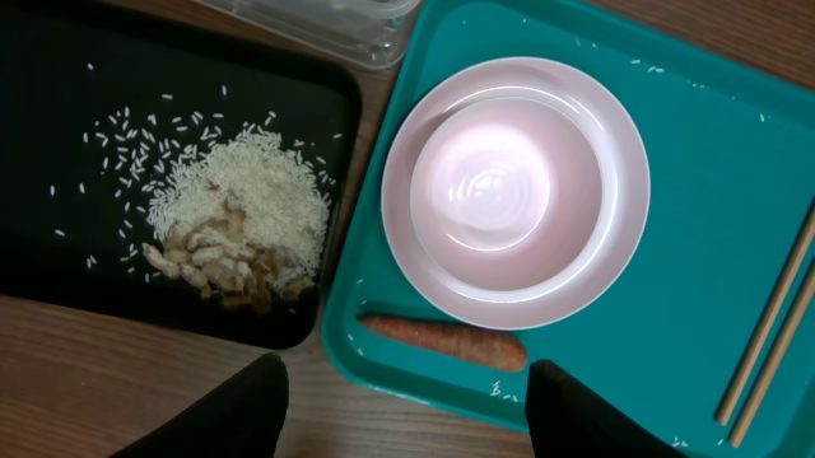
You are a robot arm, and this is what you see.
The side-to-side move that centers the gripper on the black tray @ (154, 56) is 170mm left.
To reach the teal tray @ (652, 345), the hand has to go right.
The lateral correction needed for the pink-white plate @ (548, 281) is to the right.
Aiming the end effector at the black tray @ (154, 56) requires, in the camera image, a move up.
To grasp the carrot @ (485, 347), the jaws have to slide right.
Measured along the approach axis, the fingertips are short of the black tray @ (154, 56) by 226mm.
Counting only the direction the gripper points, the pink-white plate @ (548, 281) is ahead of the jaw tips by 184mm.
The range from the camera to the teal tray @ (652, 345) is 328mm.
